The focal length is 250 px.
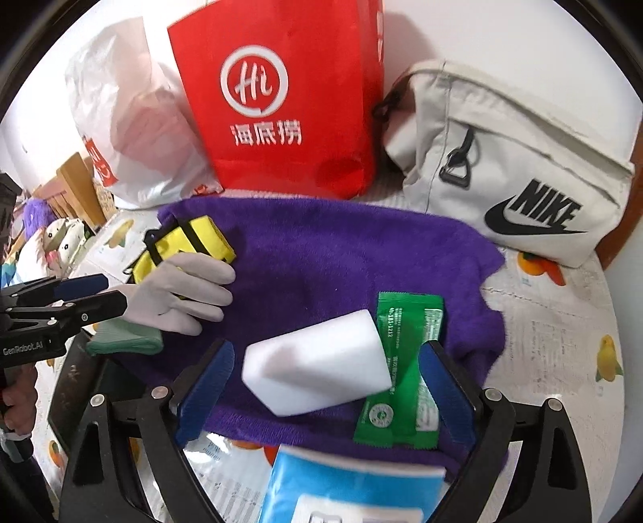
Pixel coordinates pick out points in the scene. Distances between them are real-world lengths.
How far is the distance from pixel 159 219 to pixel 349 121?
0.260 metres

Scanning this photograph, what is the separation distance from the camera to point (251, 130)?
0.801 ft

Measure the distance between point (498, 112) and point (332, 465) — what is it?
29.2 cm

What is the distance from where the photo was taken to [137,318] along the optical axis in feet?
0.500

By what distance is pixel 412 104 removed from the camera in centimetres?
20.8

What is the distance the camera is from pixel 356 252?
0.238 metres

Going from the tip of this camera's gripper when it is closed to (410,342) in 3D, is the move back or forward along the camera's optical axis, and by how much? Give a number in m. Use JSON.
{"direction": "forward", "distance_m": 0.044}

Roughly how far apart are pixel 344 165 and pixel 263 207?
0.325 ft

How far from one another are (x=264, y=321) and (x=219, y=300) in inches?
1.69

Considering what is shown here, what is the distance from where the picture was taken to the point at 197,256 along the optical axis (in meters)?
0.188

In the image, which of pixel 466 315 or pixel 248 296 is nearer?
pixel 466 315

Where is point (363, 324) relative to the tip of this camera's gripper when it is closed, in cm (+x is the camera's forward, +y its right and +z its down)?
(0.5, 1.9, -0.8)

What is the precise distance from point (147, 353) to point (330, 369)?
0.149 metres

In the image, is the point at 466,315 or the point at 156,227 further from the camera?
the point at 156,227

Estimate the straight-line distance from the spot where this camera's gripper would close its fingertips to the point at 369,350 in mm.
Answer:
22

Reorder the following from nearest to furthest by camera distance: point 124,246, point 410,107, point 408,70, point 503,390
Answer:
point 503,390
point 408,70
point 410,107
point 124,246

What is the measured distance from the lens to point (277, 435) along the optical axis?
4.81 inches

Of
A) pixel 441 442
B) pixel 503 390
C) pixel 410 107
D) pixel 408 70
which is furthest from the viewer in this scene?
pixel 410 107

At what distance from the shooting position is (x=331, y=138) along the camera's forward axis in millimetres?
229

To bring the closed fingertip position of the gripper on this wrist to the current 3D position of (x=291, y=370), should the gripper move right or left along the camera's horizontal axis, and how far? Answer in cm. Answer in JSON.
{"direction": "left", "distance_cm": 2.0}

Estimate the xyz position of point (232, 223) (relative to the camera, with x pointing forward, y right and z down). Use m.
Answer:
(0.263, -0.107, -0.057)

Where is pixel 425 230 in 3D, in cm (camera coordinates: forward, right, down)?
(21.8, 9.3, -4.1)

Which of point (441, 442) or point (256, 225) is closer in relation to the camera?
point (441, 442)

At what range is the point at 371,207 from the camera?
232 millimetres

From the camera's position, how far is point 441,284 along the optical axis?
0.201 metres

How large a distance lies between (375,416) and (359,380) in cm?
3.4

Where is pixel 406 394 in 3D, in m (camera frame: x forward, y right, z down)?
(0.145, 0.053, 0.080)
